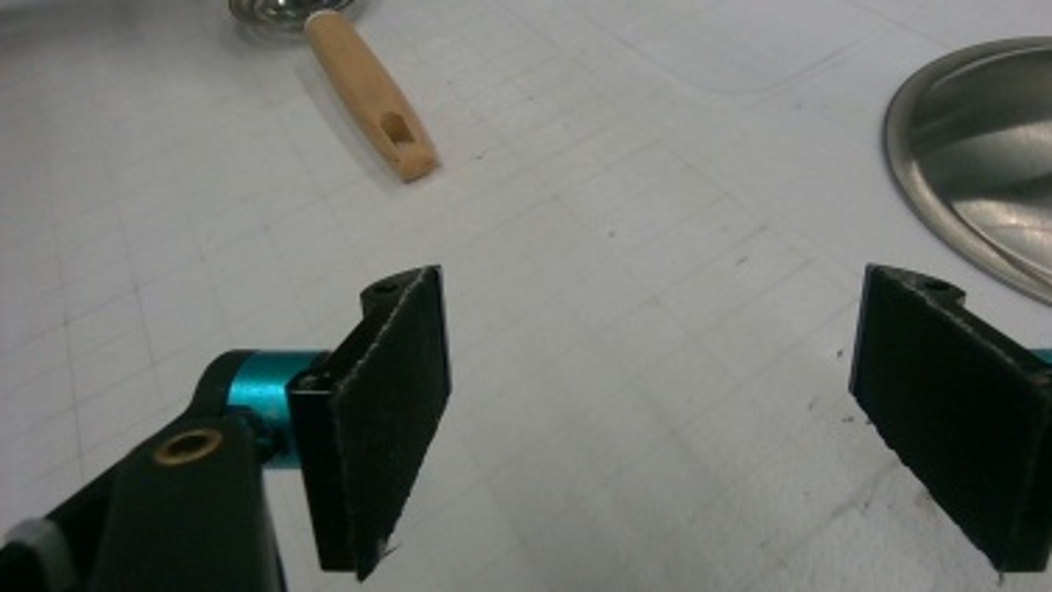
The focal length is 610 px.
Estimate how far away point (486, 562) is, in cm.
14.8
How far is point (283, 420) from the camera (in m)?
0.073
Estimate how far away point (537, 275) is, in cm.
20.1
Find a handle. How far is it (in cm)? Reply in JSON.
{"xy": [380, 110], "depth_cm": 24.1}
